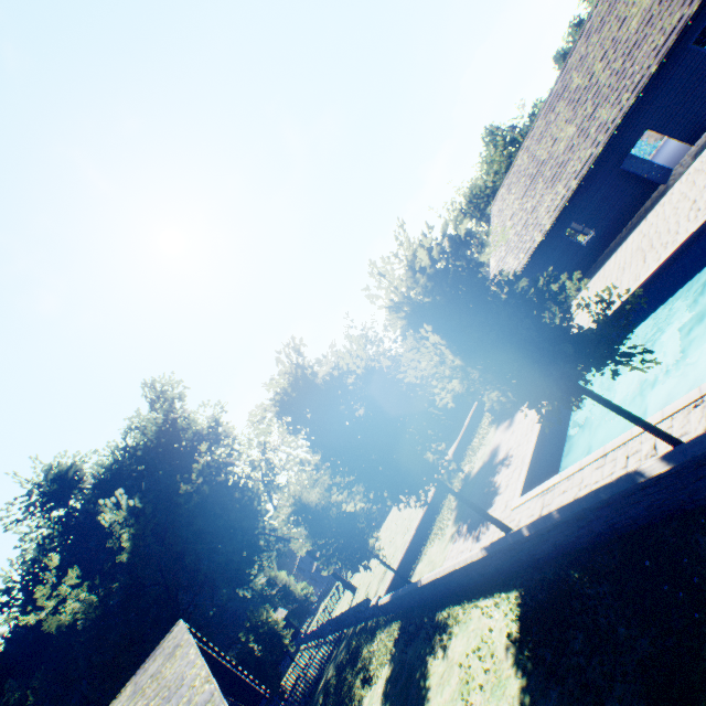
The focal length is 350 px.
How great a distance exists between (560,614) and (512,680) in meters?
1.69

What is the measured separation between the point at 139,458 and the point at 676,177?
5527cm

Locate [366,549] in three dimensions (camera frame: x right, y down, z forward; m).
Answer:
(0.68, 9.67, 17.33)

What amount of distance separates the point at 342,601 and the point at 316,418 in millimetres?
36872

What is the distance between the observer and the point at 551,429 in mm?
13727

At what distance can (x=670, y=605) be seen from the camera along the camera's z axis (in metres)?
4.80

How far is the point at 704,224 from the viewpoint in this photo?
10938 millimetres

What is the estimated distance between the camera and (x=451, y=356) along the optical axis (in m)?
5.82

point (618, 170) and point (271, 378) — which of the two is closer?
point (271, 378)

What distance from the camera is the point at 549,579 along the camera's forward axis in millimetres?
7570

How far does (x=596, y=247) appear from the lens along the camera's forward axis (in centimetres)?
2130

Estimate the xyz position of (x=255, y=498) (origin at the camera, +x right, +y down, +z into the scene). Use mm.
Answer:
(-9844, 14627, 35594)

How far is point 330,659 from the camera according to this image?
25.5 metres

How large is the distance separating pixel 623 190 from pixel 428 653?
76.8ft

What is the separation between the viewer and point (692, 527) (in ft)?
17.1

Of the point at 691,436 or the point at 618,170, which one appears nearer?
the point at 691,436

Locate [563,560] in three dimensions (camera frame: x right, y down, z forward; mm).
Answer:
(4444, 4397, 7465)

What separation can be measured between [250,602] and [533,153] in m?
81.9

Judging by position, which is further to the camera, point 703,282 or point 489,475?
point 489,475

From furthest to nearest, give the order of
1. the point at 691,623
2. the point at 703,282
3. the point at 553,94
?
the point at 553,94, the point at 703,282, the point at 691,623

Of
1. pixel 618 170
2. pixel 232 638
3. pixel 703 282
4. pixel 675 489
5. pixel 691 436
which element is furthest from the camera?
pixel 232 638

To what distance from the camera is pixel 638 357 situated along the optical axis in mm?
14172

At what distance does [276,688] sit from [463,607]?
25.2m
